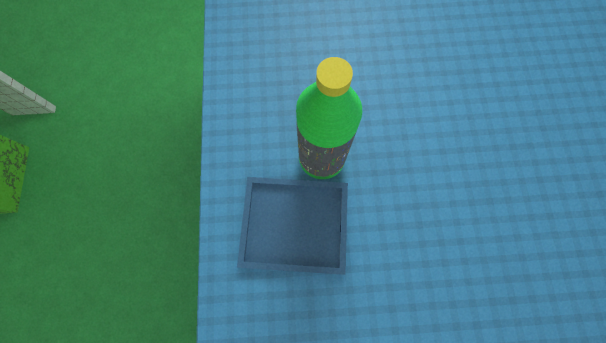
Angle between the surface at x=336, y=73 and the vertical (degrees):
90
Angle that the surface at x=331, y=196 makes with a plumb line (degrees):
90
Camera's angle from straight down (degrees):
16
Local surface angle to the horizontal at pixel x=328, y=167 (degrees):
90
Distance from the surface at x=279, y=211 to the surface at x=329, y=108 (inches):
8
